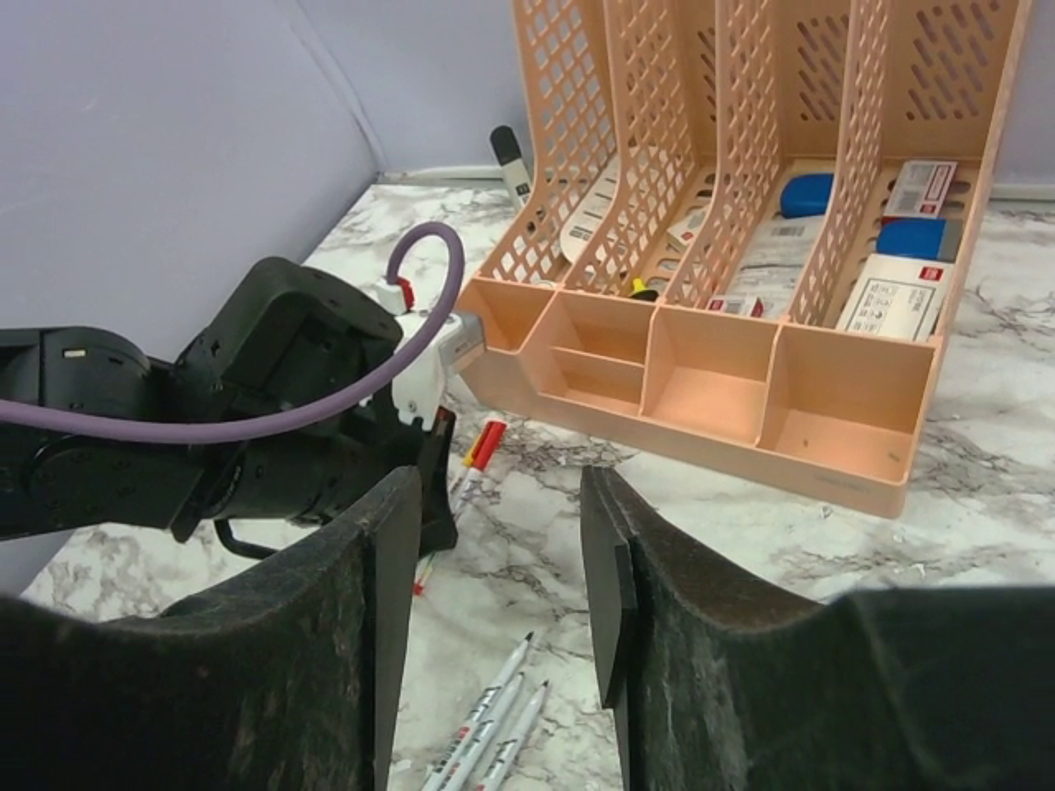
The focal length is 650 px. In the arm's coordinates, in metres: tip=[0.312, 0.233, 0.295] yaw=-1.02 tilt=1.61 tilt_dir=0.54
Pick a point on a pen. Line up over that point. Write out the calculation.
Pen: pixel (506, 753)
Where the gripper would land: (691, 754)
Error right in the image ≈ -0.104 m
Error up in the image ≈ 0.009 m
Image right, in the arm's axes = (cos(yaw), sin(yaw)) = (cos(-1.02), sin(-1.02)) = (0.523, -0.852)
Image up, in the arm's axes = (-sin(yaw), cos(yaw)) = (0.852, 0.523)
Move = error right · image right + error up · image up = -0.104 · (0.523, -0.852) + 0.009 · (0.852, 0.523) = (-0.047, 0.093) m
New position = tip + move = (0.312, 0.233) + (-0.047, 0.093) = (0.265, 0.326) m
Distance to move = √((-0.047)² + 0.093²) = 0.104 m
Already lined up (within 0.02 m)? 0.104 ≥ 0.02, so no
